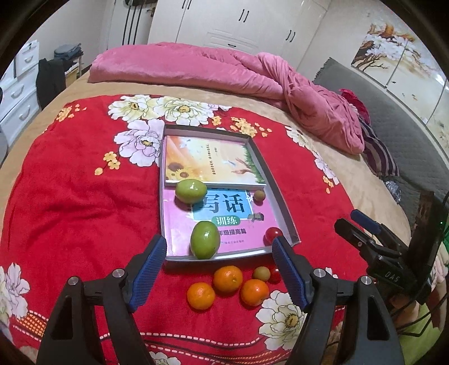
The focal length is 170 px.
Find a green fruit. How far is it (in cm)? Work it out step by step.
Location: (204, 238)
Opposite edges: (205, 221), (205, 259)
Span in pixels = 259 - 221 = 38 px
True span ≈ 5.2 cm
Distance = focal length × true span / span in pixels = 170 × 5.2 / 38 = 23.3 cm
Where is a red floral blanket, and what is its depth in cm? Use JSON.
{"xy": [83, 208], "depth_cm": 21.8}
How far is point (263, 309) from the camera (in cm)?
22.1
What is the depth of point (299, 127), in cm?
70.3
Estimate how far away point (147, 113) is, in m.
0.40
